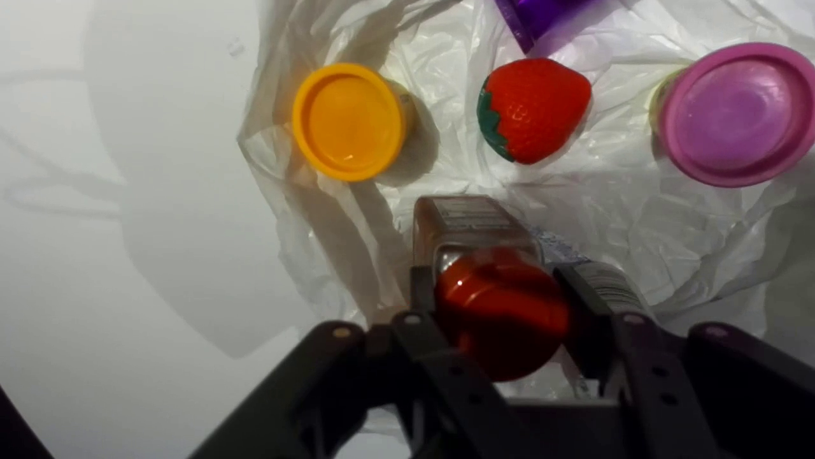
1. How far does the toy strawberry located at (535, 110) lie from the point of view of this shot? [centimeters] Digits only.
19.8
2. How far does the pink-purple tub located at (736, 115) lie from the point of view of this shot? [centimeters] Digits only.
17.2
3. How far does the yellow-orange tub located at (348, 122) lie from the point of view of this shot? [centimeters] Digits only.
20.7
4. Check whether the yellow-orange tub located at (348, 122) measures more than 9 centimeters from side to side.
No.
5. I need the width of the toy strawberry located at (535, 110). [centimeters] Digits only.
4.6
